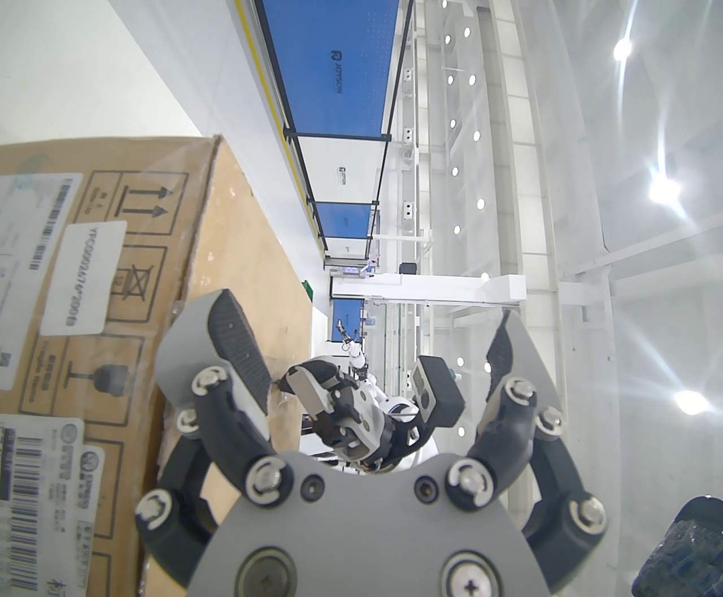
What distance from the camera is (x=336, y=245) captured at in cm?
549.9

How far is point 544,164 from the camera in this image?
4768 millimetres

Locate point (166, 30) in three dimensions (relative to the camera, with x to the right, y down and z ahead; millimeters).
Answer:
(-887, -1164, 1056)

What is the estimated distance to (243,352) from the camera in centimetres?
9.5

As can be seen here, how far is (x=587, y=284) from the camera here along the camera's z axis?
13.425ft

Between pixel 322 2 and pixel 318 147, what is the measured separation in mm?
1398

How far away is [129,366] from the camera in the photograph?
9.8cm

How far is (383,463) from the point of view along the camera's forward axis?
0.963 feet

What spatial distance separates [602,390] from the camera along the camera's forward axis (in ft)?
12.301

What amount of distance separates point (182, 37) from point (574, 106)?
5.375 meters

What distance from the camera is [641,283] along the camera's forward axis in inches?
128.41

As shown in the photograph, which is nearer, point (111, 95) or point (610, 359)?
point (111, 95)

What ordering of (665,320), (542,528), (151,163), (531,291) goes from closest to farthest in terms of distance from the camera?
(542,528)
(151,163)
(665,320)
(531,291)

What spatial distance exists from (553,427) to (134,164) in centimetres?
19.2

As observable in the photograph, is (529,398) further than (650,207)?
No

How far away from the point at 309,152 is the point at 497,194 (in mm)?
4223

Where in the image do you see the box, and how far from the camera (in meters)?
(101, 271), 0.104 meters

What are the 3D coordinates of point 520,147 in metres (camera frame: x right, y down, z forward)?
(2.775, -2.777, 4.865)
